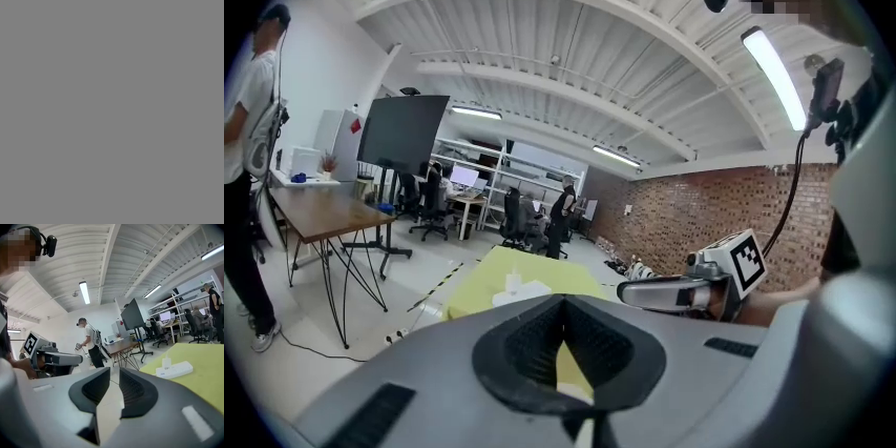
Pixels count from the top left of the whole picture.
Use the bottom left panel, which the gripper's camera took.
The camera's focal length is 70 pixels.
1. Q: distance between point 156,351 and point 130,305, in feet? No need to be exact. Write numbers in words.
Six feet
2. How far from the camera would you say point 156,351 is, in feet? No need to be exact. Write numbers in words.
Six feet
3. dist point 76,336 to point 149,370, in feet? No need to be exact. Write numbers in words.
Ten feet
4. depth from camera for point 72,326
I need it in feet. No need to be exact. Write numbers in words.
Nine feet
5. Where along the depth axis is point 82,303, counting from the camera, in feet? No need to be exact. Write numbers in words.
Nine feet
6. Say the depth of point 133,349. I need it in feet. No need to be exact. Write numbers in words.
Ten feet
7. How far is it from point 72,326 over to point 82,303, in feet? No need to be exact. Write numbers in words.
Four feet
